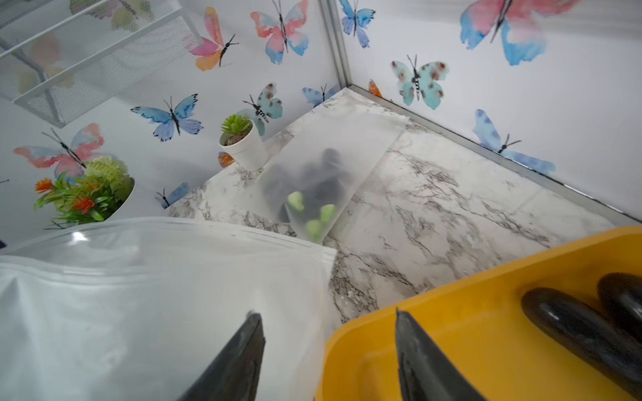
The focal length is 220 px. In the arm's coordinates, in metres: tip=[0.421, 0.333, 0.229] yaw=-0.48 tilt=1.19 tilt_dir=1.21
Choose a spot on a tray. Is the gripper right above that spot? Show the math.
Tray: pixel (451, 312)
Spot straight below the gripper: (377, 378)
Gap right in the image ~ 0.091 m
Gap up in the image ~ 0.052 m
Image right, in the arm's axes = (cos(yaw), sin(yaw)) = (cos(-0.48), sin(-0.48)) = (0.887, -0.462)
Image up, in the arm's axes = (-sin(yaw), cos(yaw)) = (0.462, 0.887)
Move = gap right * image right + gap up * image up = 0.091 * (0.887, -0.462) + 0.052 * (0.462, 0.887) = (0.105, 0.004) m
Goal = tip + move = (0.421, 0.333) + (0.105, 0.004) = (0.526, 0.337) m
Distance to move = sqrt(0.105**2 + 0.004**2) = 0.105 m
Lined up (within 0.02 m)? 0.105 >= 0.02, so no
